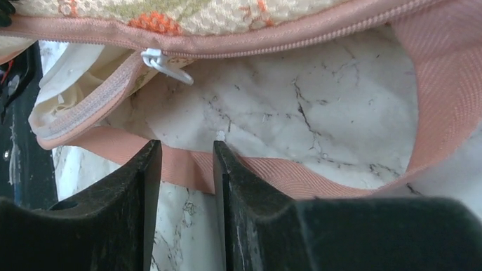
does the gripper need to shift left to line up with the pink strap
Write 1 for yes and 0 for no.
0
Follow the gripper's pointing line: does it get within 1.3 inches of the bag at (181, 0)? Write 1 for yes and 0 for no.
0
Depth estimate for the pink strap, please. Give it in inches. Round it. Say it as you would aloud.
Three inches
